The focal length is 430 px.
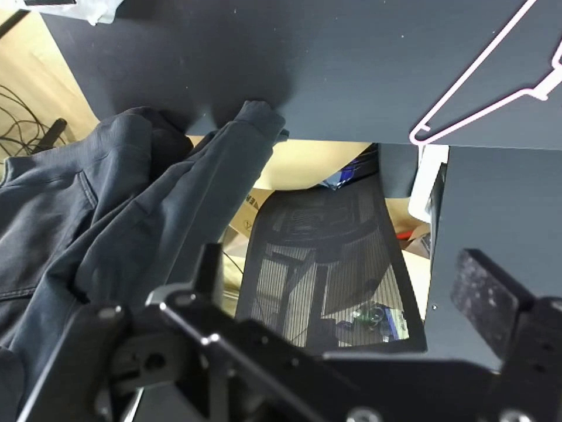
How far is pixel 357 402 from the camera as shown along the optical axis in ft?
0.240

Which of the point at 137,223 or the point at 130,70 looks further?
the point at 130,70

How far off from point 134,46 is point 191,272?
435mm

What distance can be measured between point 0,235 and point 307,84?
0.564 metres

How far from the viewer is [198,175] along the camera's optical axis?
63.3cm

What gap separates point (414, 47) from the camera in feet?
2.150

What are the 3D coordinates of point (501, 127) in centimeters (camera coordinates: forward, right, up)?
(73.6, 36.7, 13.9)

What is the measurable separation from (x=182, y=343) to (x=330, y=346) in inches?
40.45

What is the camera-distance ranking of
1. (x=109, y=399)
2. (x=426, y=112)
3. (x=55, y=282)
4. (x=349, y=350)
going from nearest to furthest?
(x=109, y=399) → (x=55, y=282) → (x=426, y=112) → (x=349, y=350)

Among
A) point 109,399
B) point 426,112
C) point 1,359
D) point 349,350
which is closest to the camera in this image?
point 109,399

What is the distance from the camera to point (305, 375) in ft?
0.268

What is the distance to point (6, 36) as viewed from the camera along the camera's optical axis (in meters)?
1.839

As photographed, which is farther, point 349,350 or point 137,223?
point 349,350

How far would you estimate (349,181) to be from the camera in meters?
1.319

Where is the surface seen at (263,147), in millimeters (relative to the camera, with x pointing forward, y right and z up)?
(746, -32, 110)

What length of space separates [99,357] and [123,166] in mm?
615

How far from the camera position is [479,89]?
2.255 feet

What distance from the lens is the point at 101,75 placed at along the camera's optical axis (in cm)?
82.6

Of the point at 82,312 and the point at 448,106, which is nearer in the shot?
the point at 82,312

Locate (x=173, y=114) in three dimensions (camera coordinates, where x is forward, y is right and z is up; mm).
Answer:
(867, -220, 196)

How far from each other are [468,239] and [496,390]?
3.284 feet

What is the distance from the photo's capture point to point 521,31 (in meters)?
0.610

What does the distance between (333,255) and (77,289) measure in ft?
2.591
